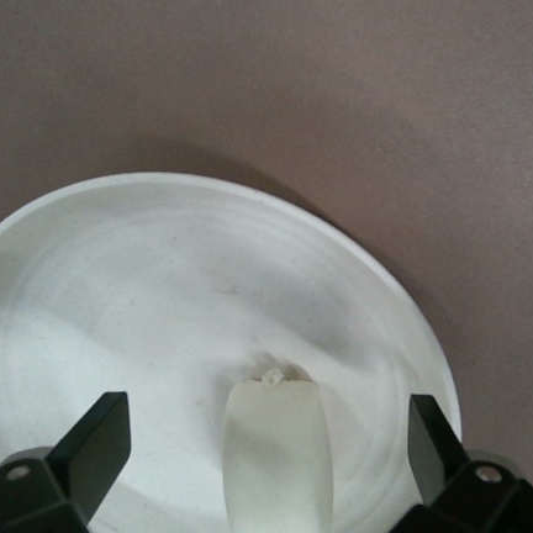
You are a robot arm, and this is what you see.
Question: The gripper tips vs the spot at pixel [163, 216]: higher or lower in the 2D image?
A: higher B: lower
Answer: B

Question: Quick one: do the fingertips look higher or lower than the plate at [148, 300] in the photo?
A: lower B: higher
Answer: A

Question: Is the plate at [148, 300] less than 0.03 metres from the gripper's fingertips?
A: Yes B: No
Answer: B

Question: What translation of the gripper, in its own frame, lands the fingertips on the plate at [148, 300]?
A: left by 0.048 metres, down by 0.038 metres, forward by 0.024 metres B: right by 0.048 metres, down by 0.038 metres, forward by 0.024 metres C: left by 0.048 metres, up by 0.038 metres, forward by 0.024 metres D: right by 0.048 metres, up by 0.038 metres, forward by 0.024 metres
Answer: C

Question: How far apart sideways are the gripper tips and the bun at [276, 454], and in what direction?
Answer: right by 0.003 metres

